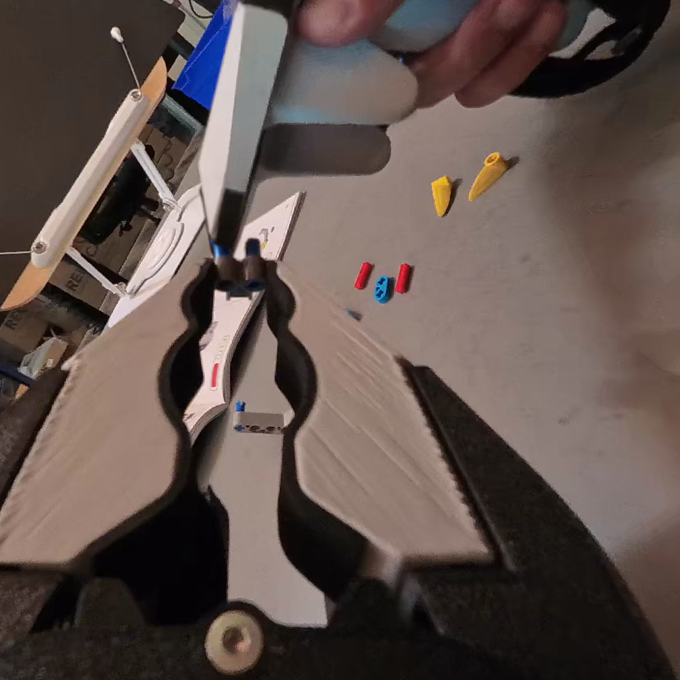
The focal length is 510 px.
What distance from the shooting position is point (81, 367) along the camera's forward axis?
0.086 m

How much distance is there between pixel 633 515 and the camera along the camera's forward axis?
0.498ft

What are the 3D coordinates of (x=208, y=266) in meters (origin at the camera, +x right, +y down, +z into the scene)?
(-0.035, -0.020, 0.125)

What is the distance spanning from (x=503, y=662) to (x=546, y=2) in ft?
0.629

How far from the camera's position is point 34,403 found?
0.078m

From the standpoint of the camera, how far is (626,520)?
0.499 feet

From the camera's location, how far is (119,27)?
19.59 inches

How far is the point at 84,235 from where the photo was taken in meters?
2.431

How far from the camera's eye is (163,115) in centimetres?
340.0

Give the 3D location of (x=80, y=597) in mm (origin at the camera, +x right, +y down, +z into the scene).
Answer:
(-32, 31, 59)

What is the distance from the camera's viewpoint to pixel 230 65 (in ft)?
0.441

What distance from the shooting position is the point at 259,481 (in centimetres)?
26.1

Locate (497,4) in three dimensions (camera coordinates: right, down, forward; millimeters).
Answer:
(46, -107, 167)
